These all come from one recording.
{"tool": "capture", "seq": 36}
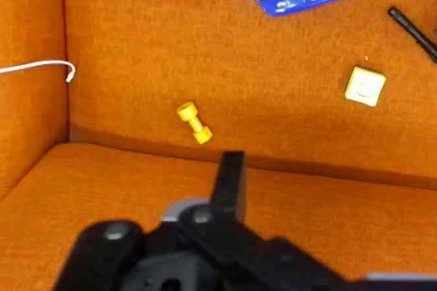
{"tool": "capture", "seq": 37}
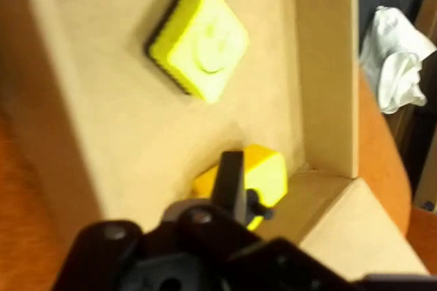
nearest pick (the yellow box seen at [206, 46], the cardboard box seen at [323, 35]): the yellow box
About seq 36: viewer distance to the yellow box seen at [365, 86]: 79.5 cm
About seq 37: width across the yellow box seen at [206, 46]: 5.3 cm
